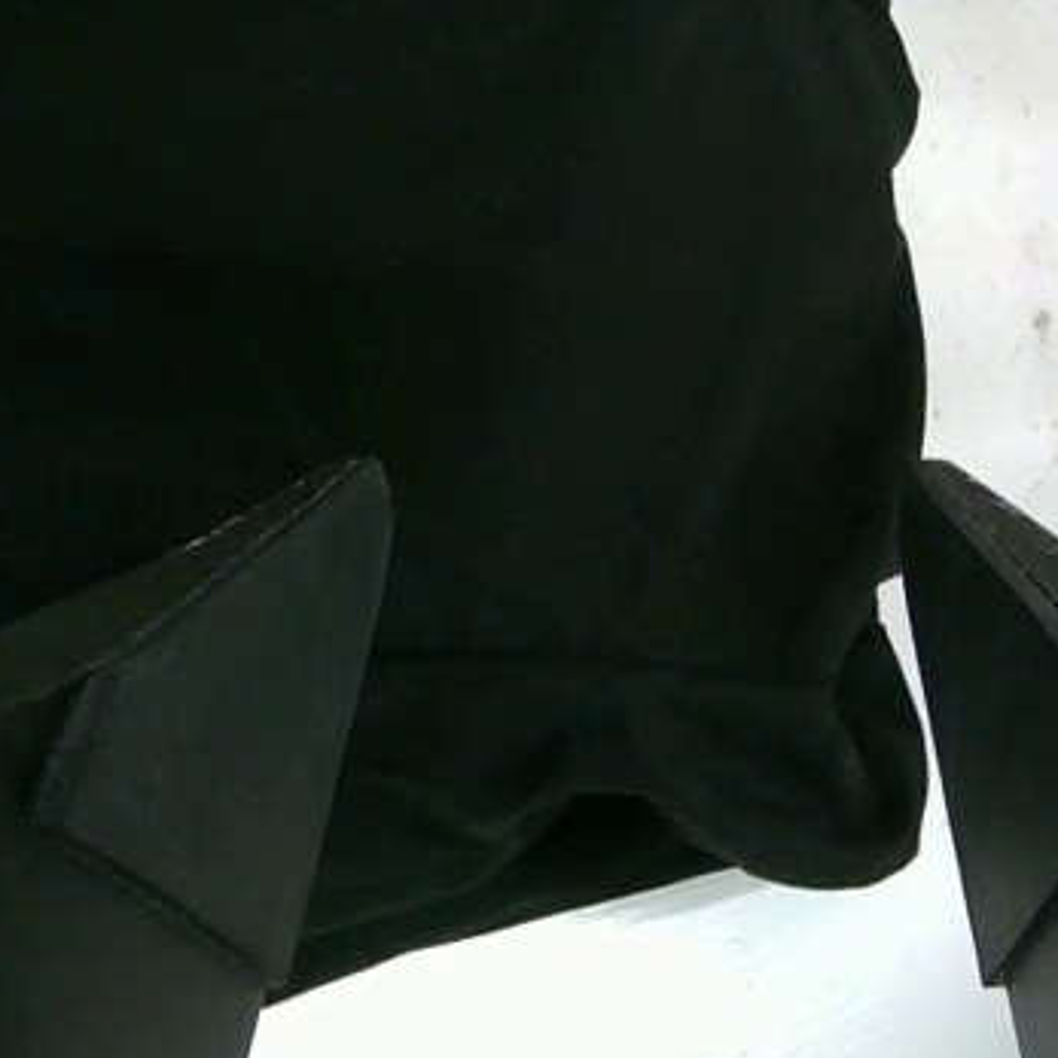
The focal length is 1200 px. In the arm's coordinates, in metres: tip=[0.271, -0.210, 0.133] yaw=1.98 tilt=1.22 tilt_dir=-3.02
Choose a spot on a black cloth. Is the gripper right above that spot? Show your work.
Black cloth: at (50, 248)
Going straight down, the gripper lands at: (297, 549)
Error right in the image ≈ -0.060 m
Error up in the image ≈ 0.039 m
Image right, in the arm's axes = (cos(yaw), sin(yaw)) = (cos(1.98), sin(1.98)) = (-0.398, 0.917)
Image up, in the arm's axes = (-sin(yaw), cos(yaw)) = (-0.917, -0.398)
Move = error right * image right + error up * image up = -0.060 * (-0.398, 0.917) + 0.039 * (-0.917, -0.398) = (-0.012, -0.071) m
New position = tip + move = (0.271, -0.210) + (-0.012, -0.071) = (0.259, -0.281) m
Distance to move = sqrt((-0.012)^2 + (-0.071)^2) = 0.072 m
Lined up (within 0.02 m)? 0.072 >= 0.02, so no
